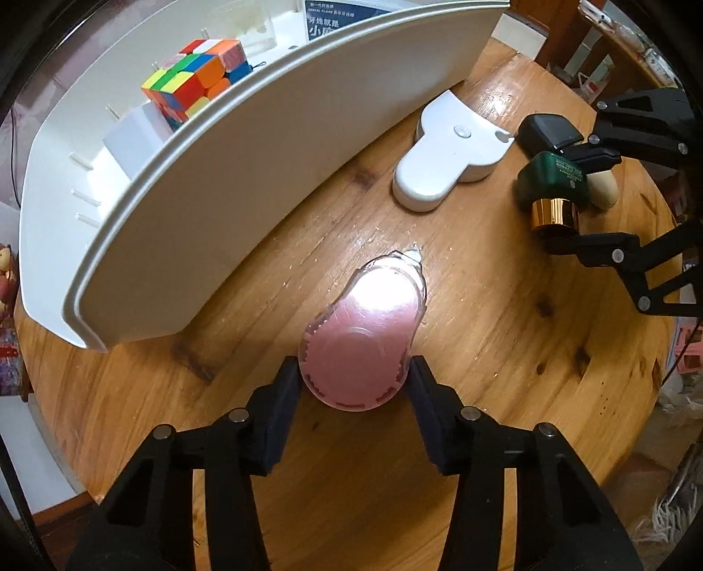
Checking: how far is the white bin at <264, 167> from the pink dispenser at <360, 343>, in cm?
7.7cm
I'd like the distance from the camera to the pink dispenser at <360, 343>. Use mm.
109mm
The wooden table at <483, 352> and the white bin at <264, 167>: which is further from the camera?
the wooden table
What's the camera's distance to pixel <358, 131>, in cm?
11.3cm
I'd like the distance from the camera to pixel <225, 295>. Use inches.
5.0in
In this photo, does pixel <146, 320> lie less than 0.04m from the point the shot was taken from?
no
